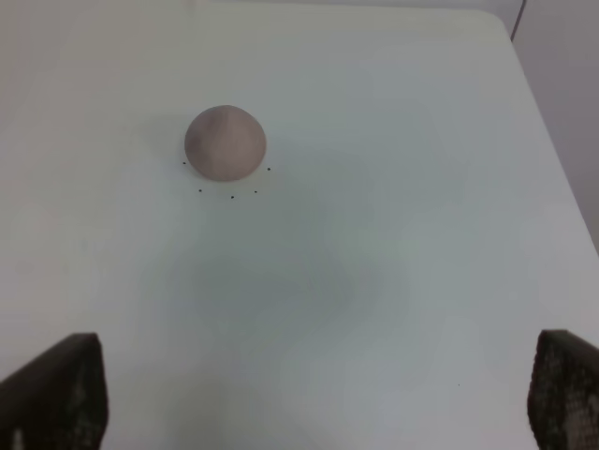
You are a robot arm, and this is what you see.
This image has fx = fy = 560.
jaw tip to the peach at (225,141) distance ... 361 millimeters
